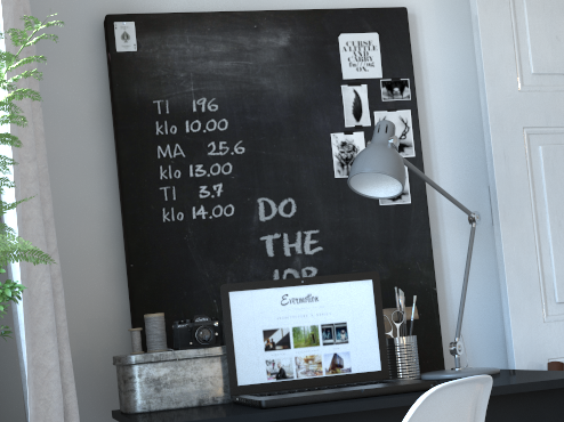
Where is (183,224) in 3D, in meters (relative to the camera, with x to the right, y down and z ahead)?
(-0.29, 0.04, 2.97)

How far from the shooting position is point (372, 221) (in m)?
3.14

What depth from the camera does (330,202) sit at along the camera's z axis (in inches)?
122

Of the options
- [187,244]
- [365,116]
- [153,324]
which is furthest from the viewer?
[365,116]

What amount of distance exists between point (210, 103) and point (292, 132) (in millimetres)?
266

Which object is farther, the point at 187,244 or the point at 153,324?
the point at 187,244

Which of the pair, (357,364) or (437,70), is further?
(437,70)

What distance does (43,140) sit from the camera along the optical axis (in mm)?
2255

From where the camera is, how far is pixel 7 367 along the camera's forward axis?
9.30 feet

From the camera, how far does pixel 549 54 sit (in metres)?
3.29

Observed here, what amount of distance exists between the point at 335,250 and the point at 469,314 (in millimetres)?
507

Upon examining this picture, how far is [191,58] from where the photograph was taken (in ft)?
10.0

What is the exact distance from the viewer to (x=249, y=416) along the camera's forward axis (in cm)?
222

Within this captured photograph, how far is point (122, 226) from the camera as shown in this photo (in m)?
2.97

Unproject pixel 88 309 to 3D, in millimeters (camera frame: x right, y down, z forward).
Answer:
(-566, 288, 2922)

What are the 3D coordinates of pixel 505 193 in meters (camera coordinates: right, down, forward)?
(0.68, -0.05, 3.14)

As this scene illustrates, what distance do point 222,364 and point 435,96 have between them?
1.21 m

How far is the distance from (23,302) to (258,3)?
1.53 m

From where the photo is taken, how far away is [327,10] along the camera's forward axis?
3.19m

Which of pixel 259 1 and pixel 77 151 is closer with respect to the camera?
pixel 77 151

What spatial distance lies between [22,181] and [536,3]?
1.87 metres

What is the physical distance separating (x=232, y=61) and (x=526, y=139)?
3.09 ft

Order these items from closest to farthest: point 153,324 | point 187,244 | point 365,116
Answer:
point 153,324 < point 187,244 < point 365,116
